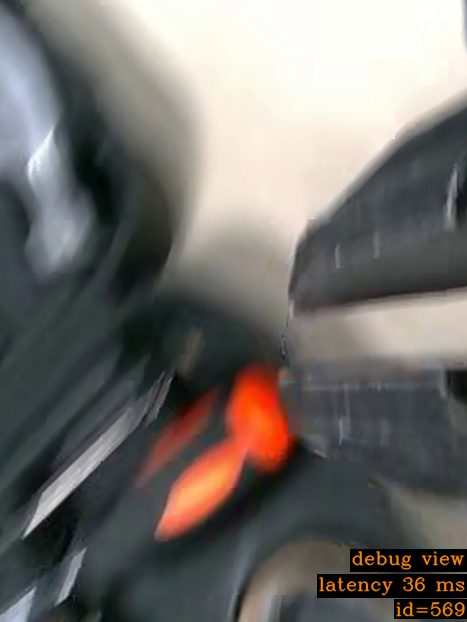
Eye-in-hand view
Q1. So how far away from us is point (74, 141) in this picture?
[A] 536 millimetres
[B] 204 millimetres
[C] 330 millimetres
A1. B

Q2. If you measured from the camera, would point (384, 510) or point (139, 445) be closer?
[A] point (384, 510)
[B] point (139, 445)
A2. A

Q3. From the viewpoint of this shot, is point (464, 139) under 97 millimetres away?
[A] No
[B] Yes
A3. B

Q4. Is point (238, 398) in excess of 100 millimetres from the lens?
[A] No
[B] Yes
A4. B

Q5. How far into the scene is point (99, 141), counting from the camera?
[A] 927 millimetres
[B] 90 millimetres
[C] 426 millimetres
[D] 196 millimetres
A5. D

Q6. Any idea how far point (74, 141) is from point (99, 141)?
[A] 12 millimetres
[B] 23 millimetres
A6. A

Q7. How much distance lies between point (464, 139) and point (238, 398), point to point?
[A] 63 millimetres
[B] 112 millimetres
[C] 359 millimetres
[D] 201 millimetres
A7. B

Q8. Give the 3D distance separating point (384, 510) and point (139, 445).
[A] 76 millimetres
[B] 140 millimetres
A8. A

